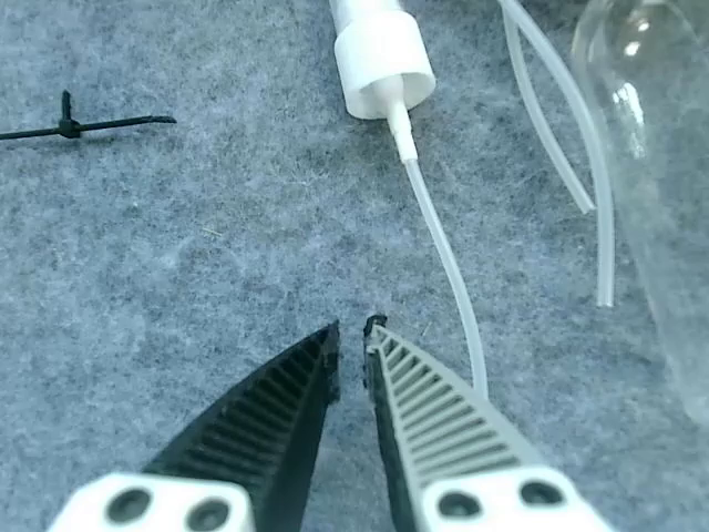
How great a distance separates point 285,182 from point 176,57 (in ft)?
0.167

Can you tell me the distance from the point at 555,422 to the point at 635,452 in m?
0.020

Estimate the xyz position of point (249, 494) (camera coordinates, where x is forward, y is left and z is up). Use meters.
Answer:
(0.078, 0.016, -0.036)

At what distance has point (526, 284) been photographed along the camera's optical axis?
12.9 cm

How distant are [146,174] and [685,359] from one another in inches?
6.00

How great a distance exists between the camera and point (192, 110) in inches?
5.78

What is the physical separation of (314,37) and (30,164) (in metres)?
0.096

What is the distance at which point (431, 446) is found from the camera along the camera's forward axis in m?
0.089

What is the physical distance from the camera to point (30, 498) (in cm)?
15.1

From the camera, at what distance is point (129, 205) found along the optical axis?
0.149 meters

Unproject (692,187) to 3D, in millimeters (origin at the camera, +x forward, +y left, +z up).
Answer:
(123, -83, 19)

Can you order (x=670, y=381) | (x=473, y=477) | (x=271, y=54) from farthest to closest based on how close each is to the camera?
(x=271, y=54) > (x=670, y=381) > (x=473, y=477)

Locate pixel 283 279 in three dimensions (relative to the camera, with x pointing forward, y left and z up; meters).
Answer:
(0.140, 0.020, -0.004)

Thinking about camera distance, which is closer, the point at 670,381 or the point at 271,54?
the point at 670,381

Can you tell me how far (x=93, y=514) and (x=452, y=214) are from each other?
0.101 m

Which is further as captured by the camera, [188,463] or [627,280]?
[627,280]

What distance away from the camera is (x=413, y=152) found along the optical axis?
0.122 m

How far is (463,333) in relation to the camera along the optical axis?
131 millimetres

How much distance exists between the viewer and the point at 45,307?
0.501 ft

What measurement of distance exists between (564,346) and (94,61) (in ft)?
0.519

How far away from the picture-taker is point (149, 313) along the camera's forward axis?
147 mm

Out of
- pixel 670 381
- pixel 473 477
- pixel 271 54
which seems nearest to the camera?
pixel 473 477
